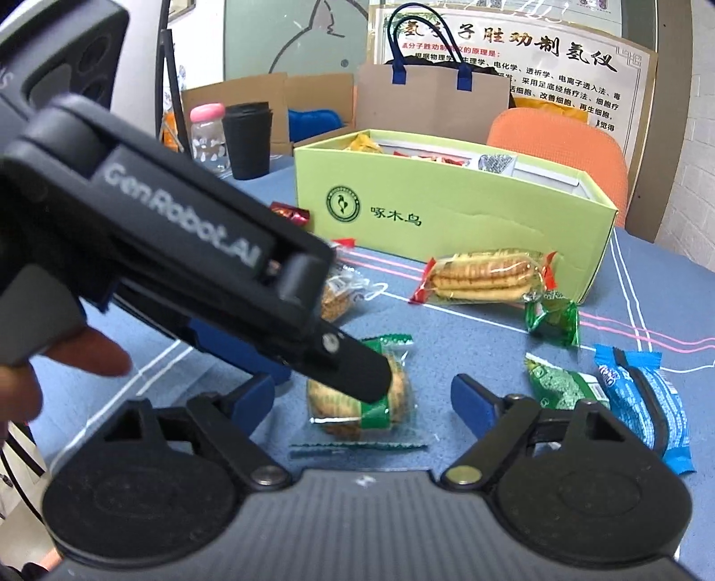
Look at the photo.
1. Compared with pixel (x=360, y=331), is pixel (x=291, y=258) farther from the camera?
No
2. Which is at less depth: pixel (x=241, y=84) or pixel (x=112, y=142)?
pixel (x=112, y=142)
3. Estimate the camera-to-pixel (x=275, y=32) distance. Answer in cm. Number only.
107.9
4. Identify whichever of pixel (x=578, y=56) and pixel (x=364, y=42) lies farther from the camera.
pixel (x=364, y=42)
